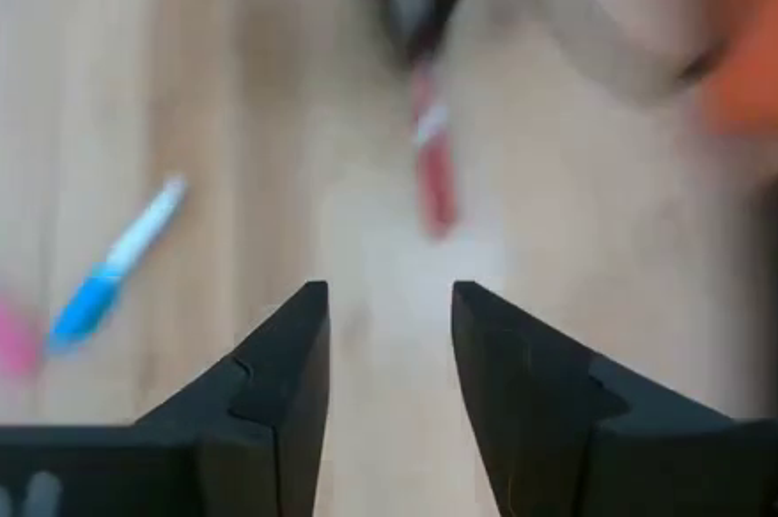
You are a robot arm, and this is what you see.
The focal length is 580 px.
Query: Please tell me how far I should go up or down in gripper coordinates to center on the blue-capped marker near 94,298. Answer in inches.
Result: down: 3.1 inches
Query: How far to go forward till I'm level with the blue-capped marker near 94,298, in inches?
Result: ~5.3 inches
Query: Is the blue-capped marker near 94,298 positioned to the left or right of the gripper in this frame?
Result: left
